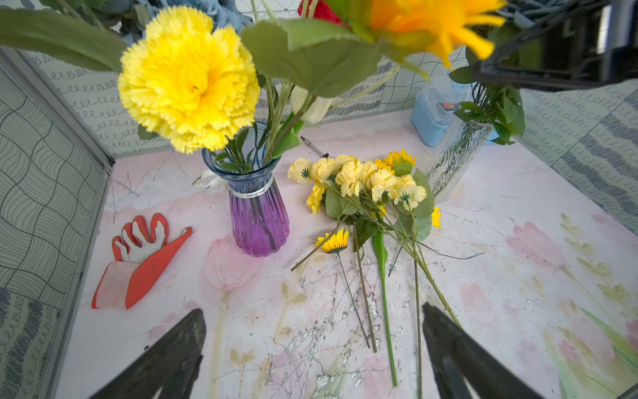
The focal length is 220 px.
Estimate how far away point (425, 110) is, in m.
0.63
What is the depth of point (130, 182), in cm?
51.3
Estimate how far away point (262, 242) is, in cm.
38.0
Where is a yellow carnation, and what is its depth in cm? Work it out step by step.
Position in the image: (188, 79)
Edge pixels: (150, 131), (235, 32)
Size in pixels = sqrt((235 - 150)^2 + (131 - 32)^2) = 130 px
True size ≈ 7.6 cm
Distance from the camera = focal length * true size / size in pixels = 220 * 7.6 / 130 = 12.9 cm
